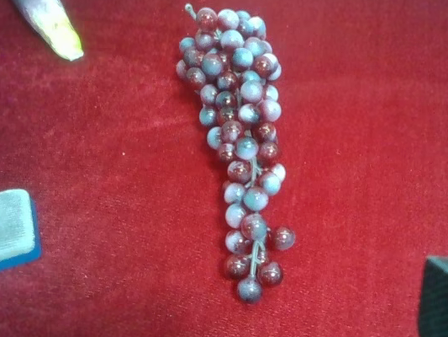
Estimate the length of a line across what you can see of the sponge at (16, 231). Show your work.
Actual span: about 5.5 cm
Edges: (16, 189), (16, 265)
Apparent span = 265 - 189 = 76 px
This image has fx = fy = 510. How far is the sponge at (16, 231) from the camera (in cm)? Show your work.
Distance from the camera = focal length * actual span / apparent span = 510 * 5.5 / 76 = 36.9 cm
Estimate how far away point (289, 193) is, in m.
0.395
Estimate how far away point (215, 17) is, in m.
0.422
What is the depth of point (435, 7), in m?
0.493
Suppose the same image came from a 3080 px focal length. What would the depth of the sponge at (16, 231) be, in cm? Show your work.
Distance from the camera = focal length * actual span / apparent span = 3080 * 5.5 / 76 = 222.9 cm
